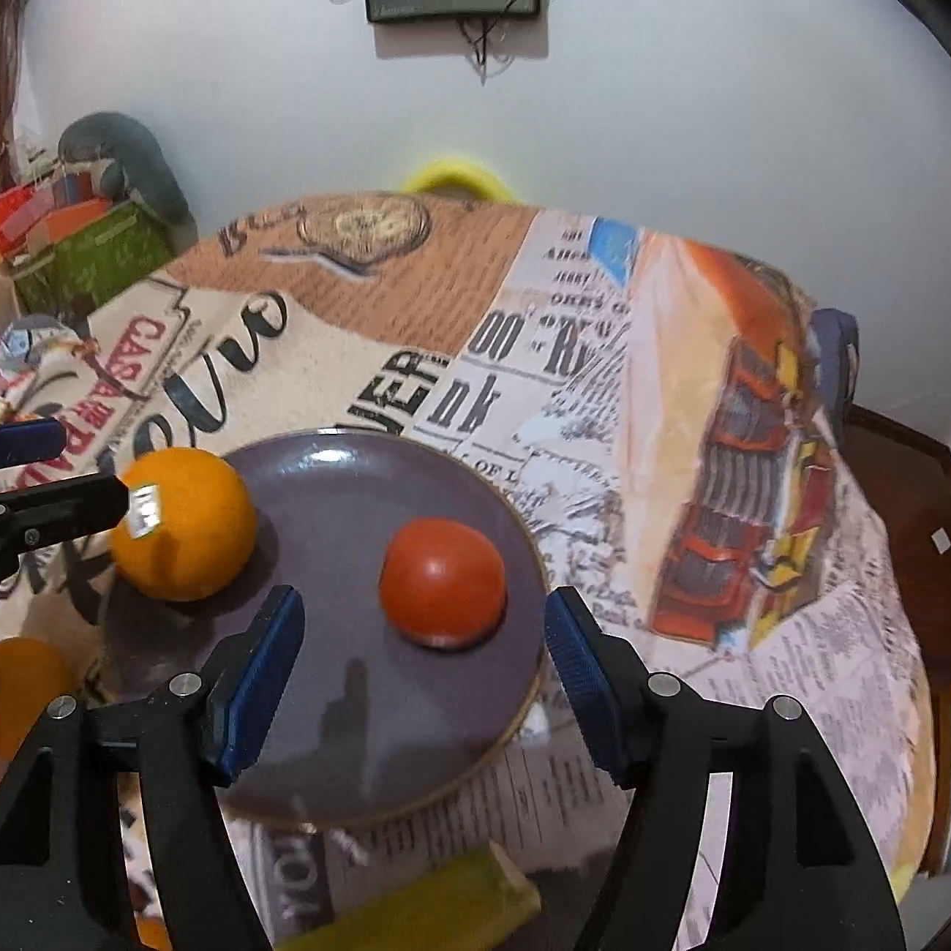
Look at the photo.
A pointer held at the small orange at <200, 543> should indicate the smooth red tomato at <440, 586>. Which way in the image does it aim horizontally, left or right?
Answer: Right
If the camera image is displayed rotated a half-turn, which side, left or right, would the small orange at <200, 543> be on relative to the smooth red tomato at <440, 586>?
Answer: Right
